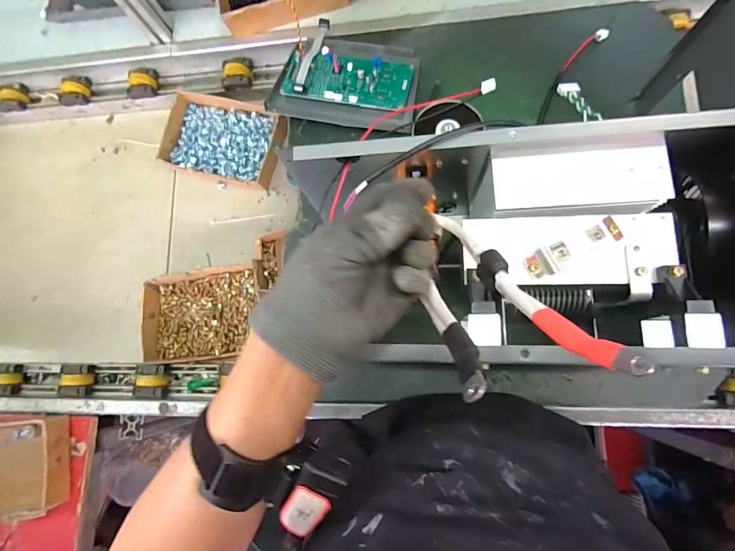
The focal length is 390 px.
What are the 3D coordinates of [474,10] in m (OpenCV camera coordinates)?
(0.175, -0.434, 0.644)

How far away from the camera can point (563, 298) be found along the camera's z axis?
1.509 feet

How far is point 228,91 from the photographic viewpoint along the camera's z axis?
0.739 metres

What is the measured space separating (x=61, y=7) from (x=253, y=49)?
41.2 cm

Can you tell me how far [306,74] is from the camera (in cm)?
62.2

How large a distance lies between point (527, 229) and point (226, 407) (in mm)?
300

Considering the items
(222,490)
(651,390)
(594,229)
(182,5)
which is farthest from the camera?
(182,5)

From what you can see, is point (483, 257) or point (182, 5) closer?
point (483, 257)

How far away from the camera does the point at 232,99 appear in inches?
29.36

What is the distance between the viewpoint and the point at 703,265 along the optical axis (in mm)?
413

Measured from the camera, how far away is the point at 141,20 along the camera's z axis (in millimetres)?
678

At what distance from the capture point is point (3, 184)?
0.846 meters

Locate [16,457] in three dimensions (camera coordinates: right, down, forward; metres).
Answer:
(-0.573, 0.298, 0.633)

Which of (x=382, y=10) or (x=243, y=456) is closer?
(x=243, y=456)

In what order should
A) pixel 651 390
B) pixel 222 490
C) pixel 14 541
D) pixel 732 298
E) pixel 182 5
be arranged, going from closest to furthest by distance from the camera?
pixel 222 490 < pixel 732 298 < pixel 651 390 < pixel 14 541 < pixel 182 5

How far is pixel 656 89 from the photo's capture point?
0.507m

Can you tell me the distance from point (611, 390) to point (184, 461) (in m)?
0.513

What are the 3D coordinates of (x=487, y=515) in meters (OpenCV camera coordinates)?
(0.061, 0.122, 0.197)

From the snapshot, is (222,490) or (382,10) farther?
(382,10)

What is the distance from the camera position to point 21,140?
84.8 cm

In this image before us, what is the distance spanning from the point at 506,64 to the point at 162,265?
69.2 cm

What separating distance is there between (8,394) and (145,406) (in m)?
0.261

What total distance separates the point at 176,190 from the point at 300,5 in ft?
1.327
